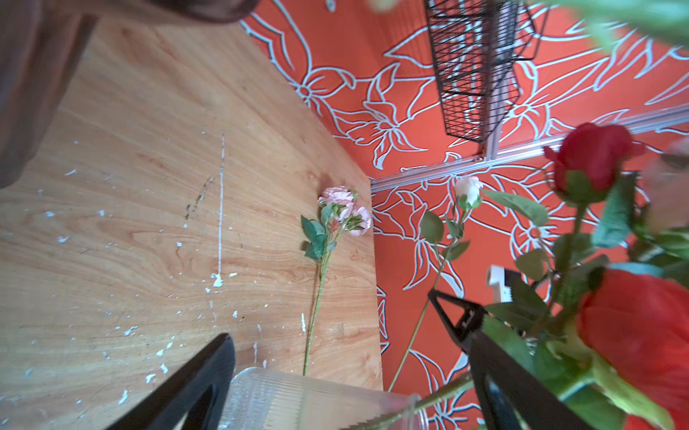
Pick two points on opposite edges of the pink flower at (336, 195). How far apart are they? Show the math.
True size ≈ 6.6 cm
Opposite edges: (321, 195), (353, 196)
Size in pixels = √((353 − 321)² + (196 − 195)²) = 32 px
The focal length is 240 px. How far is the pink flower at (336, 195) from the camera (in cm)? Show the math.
Depth = focal length × true size ÷ size in pixels = 240 × 6.6 ÷ 32 = 49.5 cm
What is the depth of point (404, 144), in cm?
71.8
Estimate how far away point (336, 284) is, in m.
0.518
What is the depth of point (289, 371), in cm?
34.9
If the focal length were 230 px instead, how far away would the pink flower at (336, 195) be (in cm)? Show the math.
Depth = focal length × true size ÷ size in pixels = 230 × 6.6 ÷ 32 = 47.4 cm
